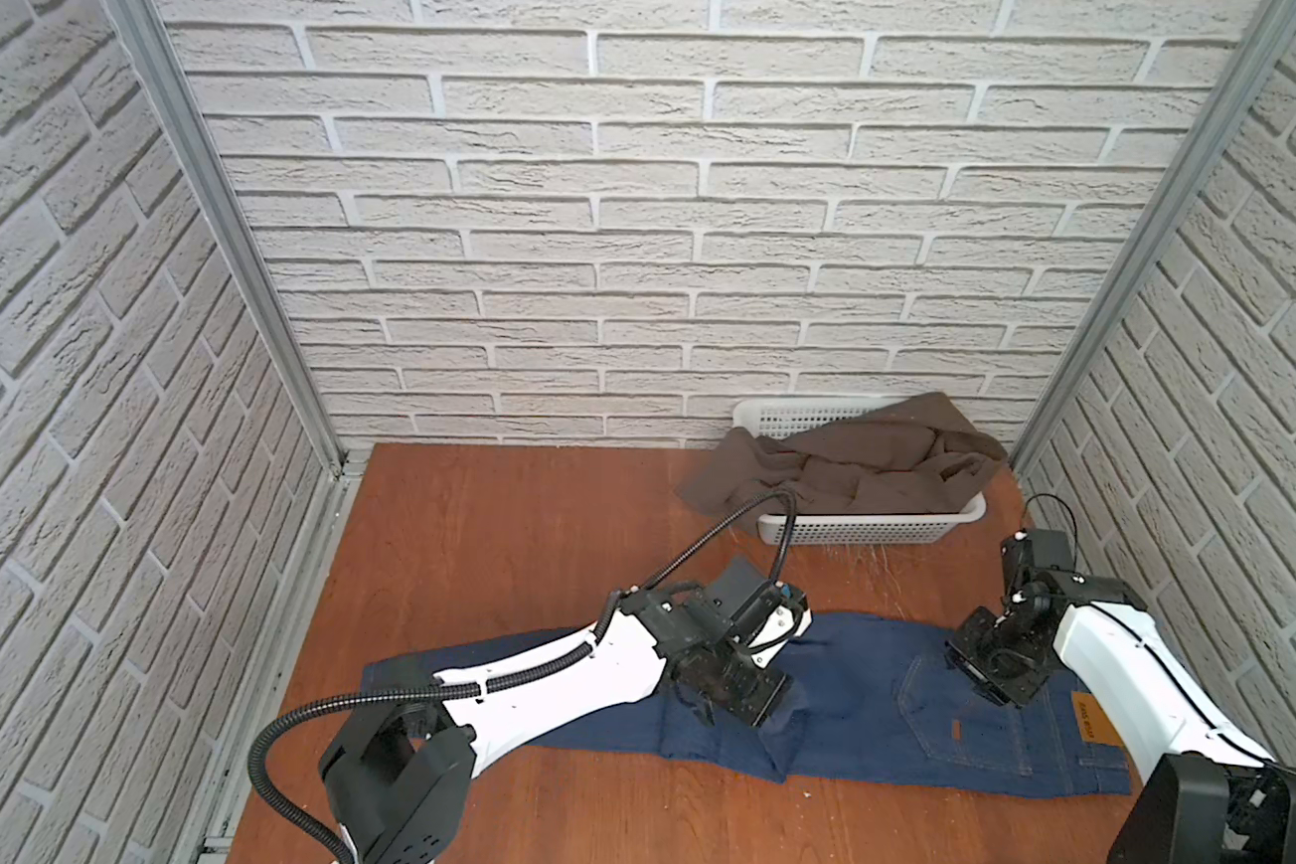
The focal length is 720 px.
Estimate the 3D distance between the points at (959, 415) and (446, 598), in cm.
85.7
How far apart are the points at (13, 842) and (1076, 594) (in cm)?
94.6
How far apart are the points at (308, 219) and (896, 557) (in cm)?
96.7
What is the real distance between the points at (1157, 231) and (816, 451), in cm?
52.6
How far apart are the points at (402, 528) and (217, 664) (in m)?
0.322
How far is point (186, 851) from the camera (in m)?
0.873
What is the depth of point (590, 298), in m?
1.054
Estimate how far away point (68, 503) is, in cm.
68.6
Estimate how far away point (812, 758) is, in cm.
90.0
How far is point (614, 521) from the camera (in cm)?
115.9
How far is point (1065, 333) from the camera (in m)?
1.100
